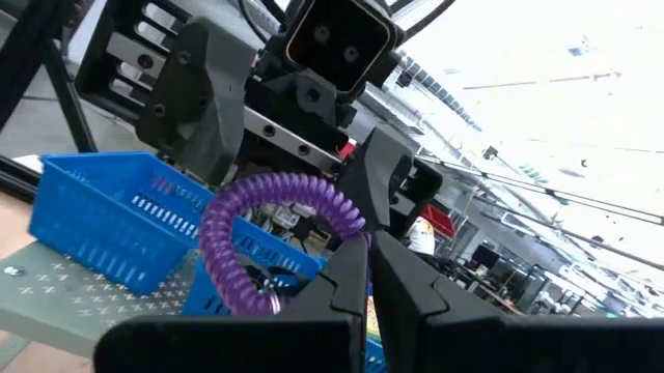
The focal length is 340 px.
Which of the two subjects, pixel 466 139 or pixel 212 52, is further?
pixel 466 139

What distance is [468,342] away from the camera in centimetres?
4.2

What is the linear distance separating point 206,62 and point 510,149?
4923 millimetres

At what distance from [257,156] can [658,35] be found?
332.4 cm

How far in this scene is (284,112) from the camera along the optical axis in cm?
17.4

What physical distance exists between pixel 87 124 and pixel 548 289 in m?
5.554

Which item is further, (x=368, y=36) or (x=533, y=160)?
(x=533, y=160)

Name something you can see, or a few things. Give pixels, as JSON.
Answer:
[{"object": "coil", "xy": [216, 237]}]

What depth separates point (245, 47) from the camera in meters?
0.138

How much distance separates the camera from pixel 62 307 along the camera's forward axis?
0.629 ft

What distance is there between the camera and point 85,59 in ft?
0.472

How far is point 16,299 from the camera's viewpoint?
179mm

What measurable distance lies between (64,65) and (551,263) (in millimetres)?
5603

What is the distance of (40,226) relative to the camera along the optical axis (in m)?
0.219

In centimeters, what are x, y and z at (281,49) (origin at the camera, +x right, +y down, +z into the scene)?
(-2.8, -7.4, 17.8)

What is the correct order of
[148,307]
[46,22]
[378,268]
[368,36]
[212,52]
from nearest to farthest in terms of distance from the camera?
[378,268], [212,52], [368,36], [148,307], [46,22]

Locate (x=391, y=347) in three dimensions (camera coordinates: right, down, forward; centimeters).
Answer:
(1.4, 3.8, 7.8)

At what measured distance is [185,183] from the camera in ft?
1.181
